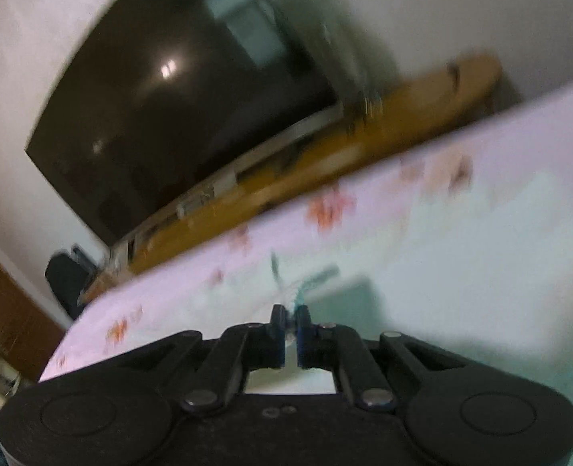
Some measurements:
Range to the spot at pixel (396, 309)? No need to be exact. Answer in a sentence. The spot at pixel (396, 309) is at a depth of 19 centimeters.
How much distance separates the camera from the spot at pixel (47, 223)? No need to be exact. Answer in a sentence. The distance from the camera to the spot at pixel (47, 223) is 162 centimeters.
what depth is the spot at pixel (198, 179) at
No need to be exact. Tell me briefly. The spot at pixel (198, 179) sits 94 centimeters from the camera.
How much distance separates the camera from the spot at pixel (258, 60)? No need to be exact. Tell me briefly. The spot at pixel (258, 60) sits 68 centimeters from the camera.
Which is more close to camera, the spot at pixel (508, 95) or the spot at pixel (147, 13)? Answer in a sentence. Checking the spot at pixel (508, 95) against the spot at pixel (147, 13), the one with less depth is the spot at pixel (147, 13).
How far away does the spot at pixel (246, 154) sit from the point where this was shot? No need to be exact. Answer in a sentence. Relative to the camera, the spot at pixel (246, 154) sits at a depth of 86 centimeters.
